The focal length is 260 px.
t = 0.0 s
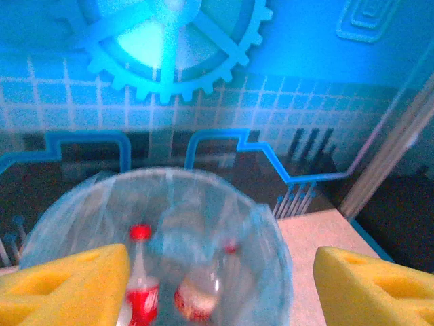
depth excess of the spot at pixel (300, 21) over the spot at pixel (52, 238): 152mm
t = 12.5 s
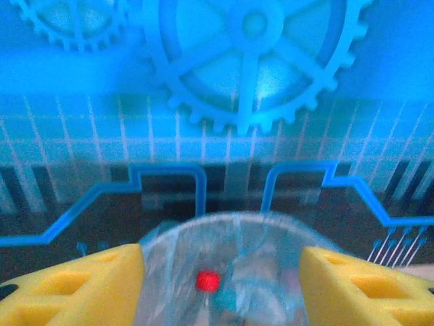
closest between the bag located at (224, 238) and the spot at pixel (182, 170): the bag located at (224, 238)
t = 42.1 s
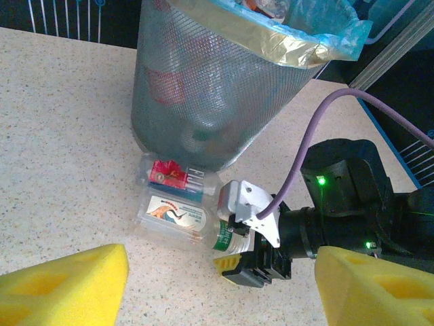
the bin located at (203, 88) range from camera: 285mm
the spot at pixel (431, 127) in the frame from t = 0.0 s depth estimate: 618mm
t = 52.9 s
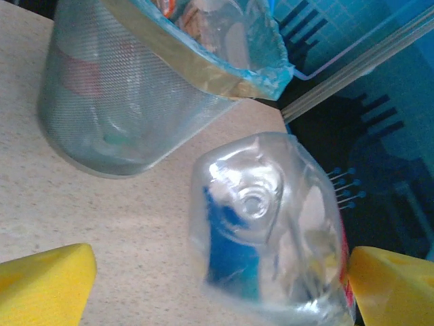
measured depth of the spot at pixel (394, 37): 697mm
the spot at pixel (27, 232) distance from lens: 317mm
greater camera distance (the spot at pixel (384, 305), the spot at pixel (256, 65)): the spot at pixel (256, 65)
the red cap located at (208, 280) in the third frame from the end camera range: 332mm
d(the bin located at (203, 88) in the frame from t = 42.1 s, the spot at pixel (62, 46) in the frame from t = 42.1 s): 378mm
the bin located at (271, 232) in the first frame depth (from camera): 328mm
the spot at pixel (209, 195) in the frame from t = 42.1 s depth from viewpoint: 387mm
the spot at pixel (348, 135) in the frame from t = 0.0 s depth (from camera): 625mm
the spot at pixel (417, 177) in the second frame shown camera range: 474mm
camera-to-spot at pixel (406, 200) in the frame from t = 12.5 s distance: 504mm
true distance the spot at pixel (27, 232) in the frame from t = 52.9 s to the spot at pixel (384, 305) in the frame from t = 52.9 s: 372mm
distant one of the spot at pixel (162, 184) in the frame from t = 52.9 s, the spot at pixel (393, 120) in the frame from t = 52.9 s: the spot at pixel (393, 120) in the frame from t = 52.9 s
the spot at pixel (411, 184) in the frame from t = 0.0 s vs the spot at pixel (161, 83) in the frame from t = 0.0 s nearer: the spot at pixel (161, 83) in the frame from t = 0.0 s
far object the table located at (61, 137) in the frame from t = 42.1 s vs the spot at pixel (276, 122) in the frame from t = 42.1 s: the spot at pixel (276, 122) in the frame from t = 42.1 s
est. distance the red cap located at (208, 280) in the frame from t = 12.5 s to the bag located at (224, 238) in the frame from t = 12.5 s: 56mm
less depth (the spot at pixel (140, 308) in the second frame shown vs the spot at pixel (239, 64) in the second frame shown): the spot at pixel (140, 308) in the second frame shown
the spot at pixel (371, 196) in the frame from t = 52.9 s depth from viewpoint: 727mm
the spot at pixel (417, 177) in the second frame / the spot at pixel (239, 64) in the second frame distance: 393mm
